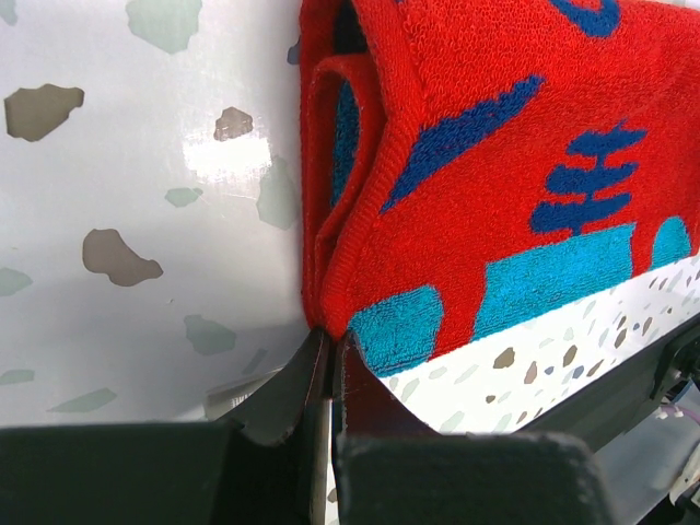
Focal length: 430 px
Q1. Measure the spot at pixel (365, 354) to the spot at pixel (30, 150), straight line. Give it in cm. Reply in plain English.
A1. They're about 10.8 cm apart.

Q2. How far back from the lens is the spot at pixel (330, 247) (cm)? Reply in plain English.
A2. The depth is 12.1 cm.

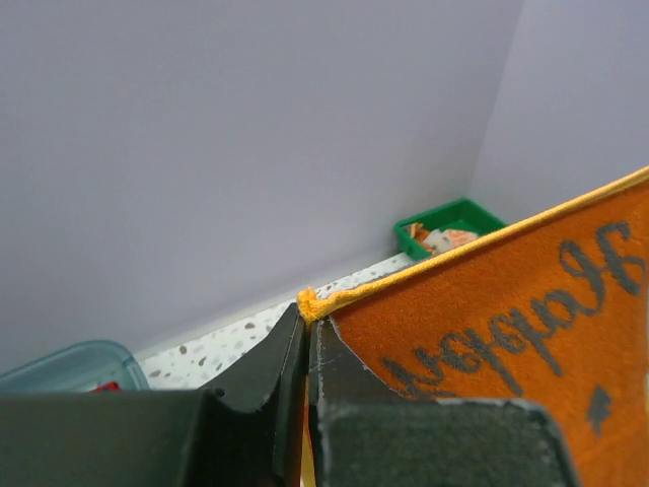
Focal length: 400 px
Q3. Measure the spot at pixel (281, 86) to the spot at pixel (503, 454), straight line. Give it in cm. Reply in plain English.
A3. They're about 61.7 cm apart.

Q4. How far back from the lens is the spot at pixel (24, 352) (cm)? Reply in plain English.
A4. The depth is 61.6 cm.

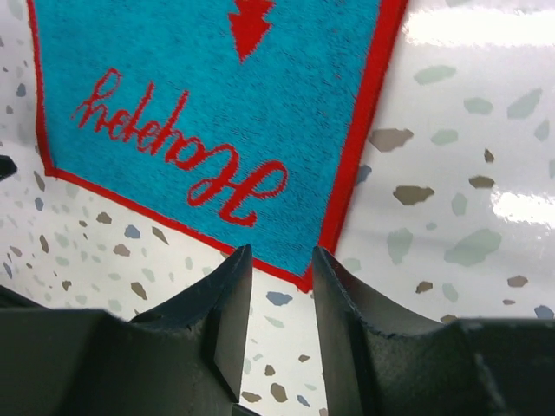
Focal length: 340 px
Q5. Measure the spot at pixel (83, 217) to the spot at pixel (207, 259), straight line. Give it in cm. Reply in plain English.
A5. They're about 13.4 cm apart.

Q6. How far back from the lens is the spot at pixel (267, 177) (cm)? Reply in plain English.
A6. The depth is 20.2 cm.

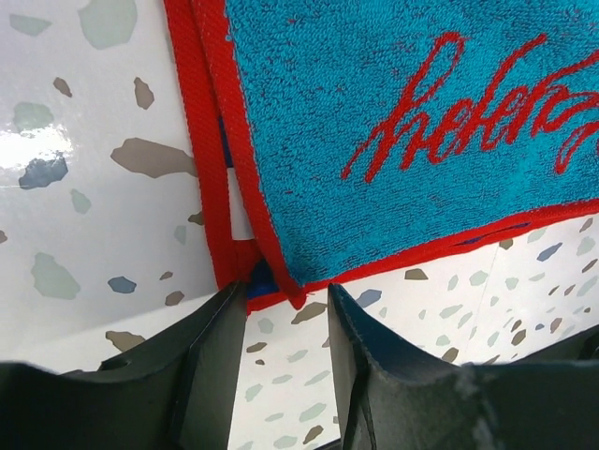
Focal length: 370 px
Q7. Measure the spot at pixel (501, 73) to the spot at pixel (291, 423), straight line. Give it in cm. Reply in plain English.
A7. They're about 22.2 cm apart.

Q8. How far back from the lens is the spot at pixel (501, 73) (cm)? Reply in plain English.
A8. The depth is 14.0 cm.

